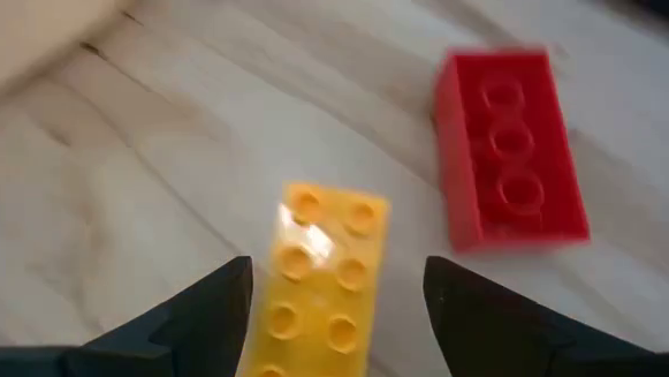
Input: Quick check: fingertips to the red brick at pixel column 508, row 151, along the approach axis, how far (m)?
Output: Approx. 0.015 meters.
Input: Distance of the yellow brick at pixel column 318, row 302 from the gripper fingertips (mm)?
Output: I estimate 13 millimeters.
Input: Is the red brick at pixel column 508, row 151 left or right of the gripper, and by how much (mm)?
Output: 50 millimeters right, approximately.
